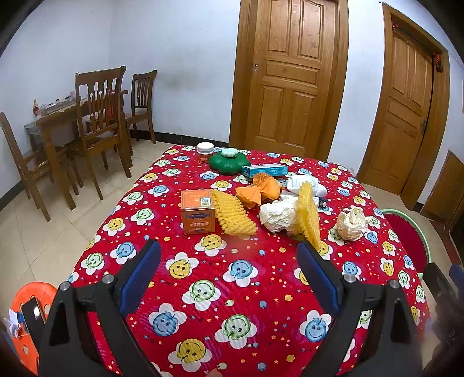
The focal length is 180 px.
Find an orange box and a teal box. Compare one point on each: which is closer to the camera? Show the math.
Orange box: pixel (197, 206), depth ≈ 22.4 cm
Teal box: pixel (273, 169), depth ≈ 36.0 cm
Compare the depths: 22.4 < 36.0
Closer: orange box
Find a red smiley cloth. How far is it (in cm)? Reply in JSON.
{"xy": [231, 304], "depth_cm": 16.4}
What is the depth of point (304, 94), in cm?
141.6
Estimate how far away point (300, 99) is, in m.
1.466
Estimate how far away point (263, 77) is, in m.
1.477
